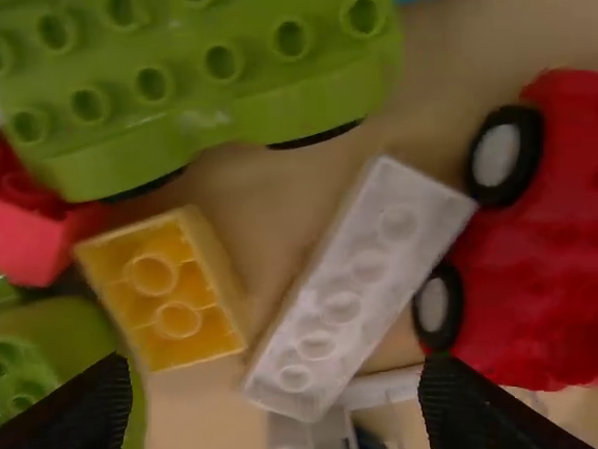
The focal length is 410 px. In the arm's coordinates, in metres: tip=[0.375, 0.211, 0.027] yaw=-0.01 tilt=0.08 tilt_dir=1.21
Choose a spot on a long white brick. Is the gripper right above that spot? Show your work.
Long white brick: pixel (354, 287)
Spot straight below the gripper: (272, 273)
Gap right in the image ~ 0.026 m
Gap up in the image ~ 0.003 m
Image right, in the arm's axes = (cos(yaw), sin(yaw)) = (cos(-0.01), sin(-0.01)) = (1.000, -0.010)
Image up, in the arm's axes = (-sin(yaw), cos(yaw)) = (0.010, 1.000)
Move = gap right * image right + gap up * image up = 0.026 * (1.000, -0.010) + 0.003 * (0.010, 1.000) = (0.026, 0.003) m
Goal = tip + move = (0.375, 0.211) + (0.026, 0.003) = (0.401, 0.214) m
Length of the move = sqrt(0.026**2 + 0.003**2) = 0.026 m
Lined up (within 0.02 m)? 0.026 >= 0.02, so no
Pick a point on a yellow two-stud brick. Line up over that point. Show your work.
Yellow two-stud brick: pixel (164, 287)
Spot straight below the gripper: (272, 273)
Gap right in the image ~ -0.031 m
Gap up in the image ~ 0.009 m (measured parallel to the ground, though from here the point appears below the landing spot)
Image right, in the arm's axes = (cos(yaw), sin(yaw)) = (cos(-0.01), sin(-0.01)) = (1.000, -0.010)
Image up, in the arm's axes = (-sin(yaw), cos(yaw)) = (0.010, 1.000)
Move = gap right * image right + gap up * image up = -0.031 * (1.000, -0.010) + 0.009 * (0.010, 1.000) = (-0.031, 0.009) m
Goal = tip + move = (0.375, 0.211) + (-0.031, 0.009) = (0.344, 0.220) m
Length of the move = sqrt((-0.031)**2 + 0.009**2) = 0.032 m
Already lined up (within 0.02 m)? 0.032 >= 0.02, so no
